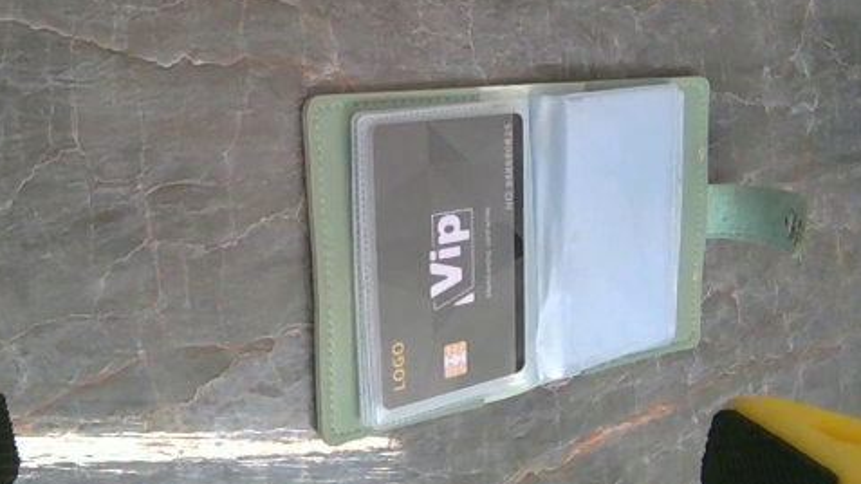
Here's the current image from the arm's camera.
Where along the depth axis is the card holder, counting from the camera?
~20.9 centimetres.
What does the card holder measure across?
~10.1 centimetres.
